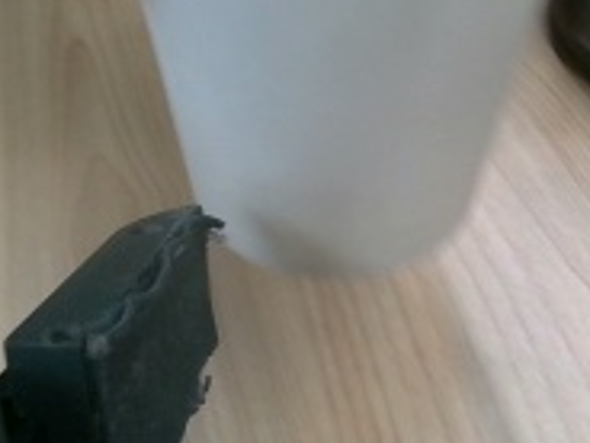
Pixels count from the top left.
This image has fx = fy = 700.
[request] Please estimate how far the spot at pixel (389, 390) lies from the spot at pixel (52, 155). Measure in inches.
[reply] approx. 5.6 in
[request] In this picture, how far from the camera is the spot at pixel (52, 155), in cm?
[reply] approx. 24.9 cm
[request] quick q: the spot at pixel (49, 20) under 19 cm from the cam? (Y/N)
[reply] N
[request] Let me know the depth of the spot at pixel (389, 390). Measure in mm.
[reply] approx. 181 mm
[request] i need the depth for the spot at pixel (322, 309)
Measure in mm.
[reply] approx. 198 mm
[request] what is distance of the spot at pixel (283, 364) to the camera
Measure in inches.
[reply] approx. 7.6 in
